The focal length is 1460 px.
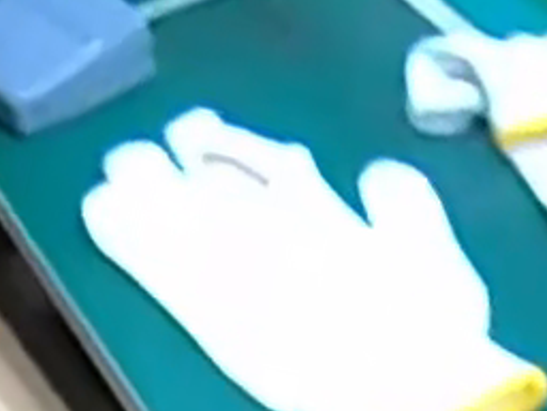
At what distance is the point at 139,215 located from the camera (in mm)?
645

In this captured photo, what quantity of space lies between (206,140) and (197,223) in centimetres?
4.7

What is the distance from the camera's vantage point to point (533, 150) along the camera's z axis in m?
0.660

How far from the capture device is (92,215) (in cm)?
64.3

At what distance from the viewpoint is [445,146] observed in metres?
0.675

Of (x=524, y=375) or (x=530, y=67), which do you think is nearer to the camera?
(x=524, y=375)

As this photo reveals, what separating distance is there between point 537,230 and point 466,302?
0.050m

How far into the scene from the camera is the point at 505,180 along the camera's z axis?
2.146 ft

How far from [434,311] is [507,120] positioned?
0.111 metres

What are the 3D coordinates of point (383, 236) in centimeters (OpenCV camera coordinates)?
(4.8, 1.4, 63.8)

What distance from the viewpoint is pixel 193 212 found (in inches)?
25.46

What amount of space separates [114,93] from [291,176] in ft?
0.366

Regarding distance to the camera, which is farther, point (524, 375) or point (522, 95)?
point (522, 95)

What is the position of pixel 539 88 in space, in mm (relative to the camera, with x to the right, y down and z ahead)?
(122, -54, 680)

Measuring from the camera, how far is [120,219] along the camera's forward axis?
64.3 cm

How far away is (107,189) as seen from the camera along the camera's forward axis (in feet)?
2.146

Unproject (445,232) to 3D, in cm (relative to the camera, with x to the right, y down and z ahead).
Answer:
(7.4, 1.2, 63.4)

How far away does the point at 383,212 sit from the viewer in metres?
0.646

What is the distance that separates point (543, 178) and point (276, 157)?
0.118 meters

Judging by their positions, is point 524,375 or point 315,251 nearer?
point 524,375
